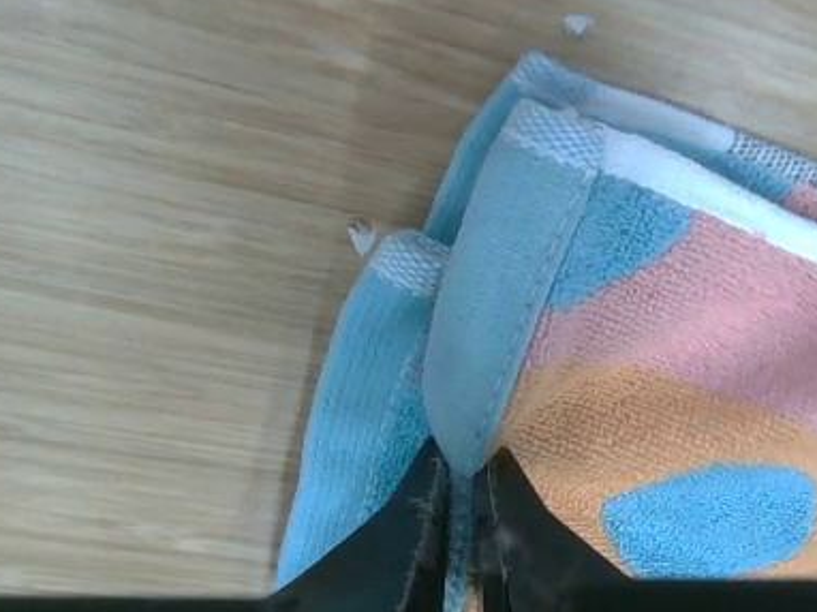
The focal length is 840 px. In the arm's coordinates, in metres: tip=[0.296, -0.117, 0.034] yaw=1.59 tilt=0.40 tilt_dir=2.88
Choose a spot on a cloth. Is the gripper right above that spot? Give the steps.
Cloth: at (751, 360)
Going straight down, the gripper lands at: (452, 389)
Gap right in the image ≈ 0.057 m
Gap up in the image ≈ 0.010 m
Image right, in the arm's axes = (cos(yaw), sin(yaw)) = (cos(1.59), sin(1.59)) = (-0.019, 1.000)
Image up, in the arm's axes = (-sin(yaw), cos(yaw)) = (-1.000, -0.019)
Move = gap right · image right + gap up · image up = 0.057 · (-0.019, 1.000) + 0.010 · (-1.000, -0.019) = (-0.011, 0.057) m
Target = tip + move = (0.296, -0.117) + (-0.011, 0.057) = (0.285, -0.060) m
Distance to move = √((-0.011)² + 0.057²) = 0.058 m
Lined up (within 0.02 m)? 0.058 ≥ 0.02, so no
